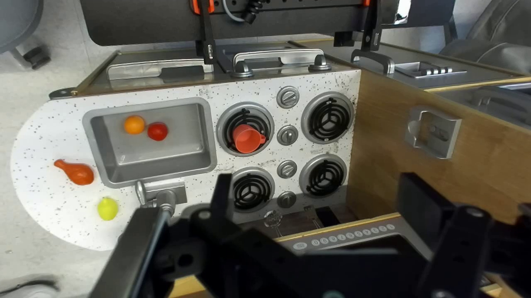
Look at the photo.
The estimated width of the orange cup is 6 centimetres.
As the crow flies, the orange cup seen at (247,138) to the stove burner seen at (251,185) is 14 centimetres.
